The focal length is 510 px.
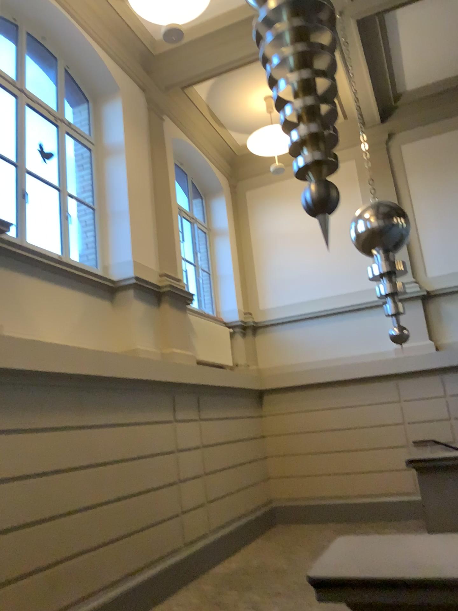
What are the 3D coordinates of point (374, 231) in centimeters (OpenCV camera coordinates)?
(144, -66, 498)

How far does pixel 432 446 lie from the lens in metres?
4.67

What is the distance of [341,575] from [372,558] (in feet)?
0.35

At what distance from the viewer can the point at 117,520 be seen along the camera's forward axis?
13.7 ft

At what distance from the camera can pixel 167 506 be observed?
16.0 ft

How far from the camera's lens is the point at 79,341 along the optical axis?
485 cm

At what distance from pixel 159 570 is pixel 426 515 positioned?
2.46m

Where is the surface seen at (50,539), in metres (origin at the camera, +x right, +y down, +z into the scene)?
(-1.22, 1.64, 3.48)

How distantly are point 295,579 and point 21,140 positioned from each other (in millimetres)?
4599

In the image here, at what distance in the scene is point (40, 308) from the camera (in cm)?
443

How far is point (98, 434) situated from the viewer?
164 inches

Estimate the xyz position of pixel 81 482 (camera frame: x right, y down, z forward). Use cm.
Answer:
(-112, 139, 387)

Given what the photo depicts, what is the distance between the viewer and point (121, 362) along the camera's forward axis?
452cm

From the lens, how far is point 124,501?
431 centimetres

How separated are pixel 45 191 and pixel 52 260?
789 millimetres

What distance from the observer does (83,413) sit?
404 cm
